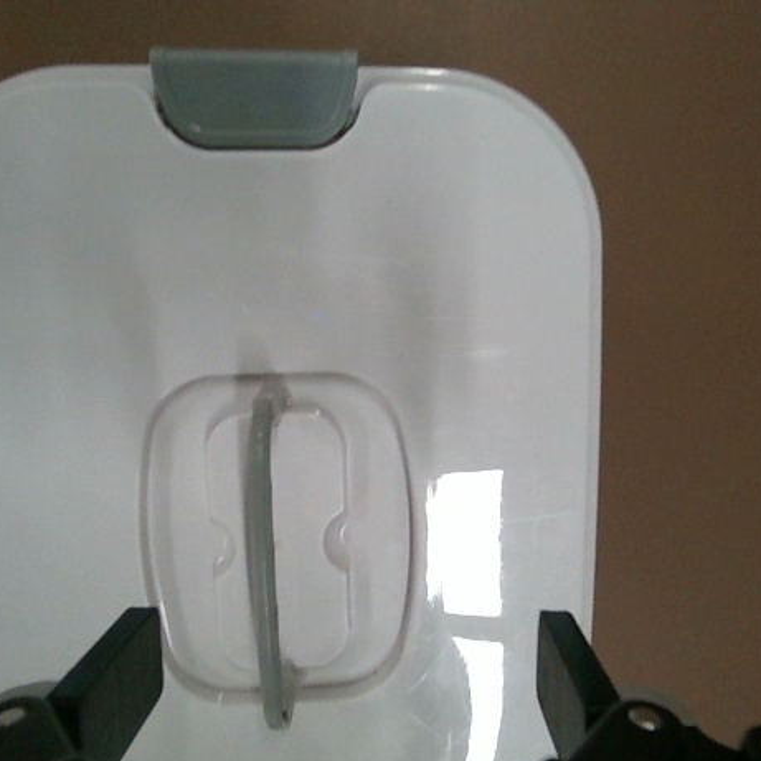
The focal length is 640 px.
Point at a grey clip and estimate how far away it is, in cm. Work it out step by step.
Position in the image: (222, 98)
Endpoints: (156, 97), (353, 101)
Size in the image = sqrt((353 - 156)^2 + (101 - 97)^2) = 197 px
Real size ≈ 6.1 cm
Depth = focal length * real size / size in the image = 640 * 6.1 / 197 = 19.8 cm
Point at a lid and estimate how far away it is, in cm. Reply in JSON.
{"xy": [269, 395], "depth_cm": 22.4}
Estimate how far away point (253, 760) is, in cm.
24.6
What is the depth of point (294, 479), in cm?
23.2
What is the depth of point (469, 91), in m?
0.21
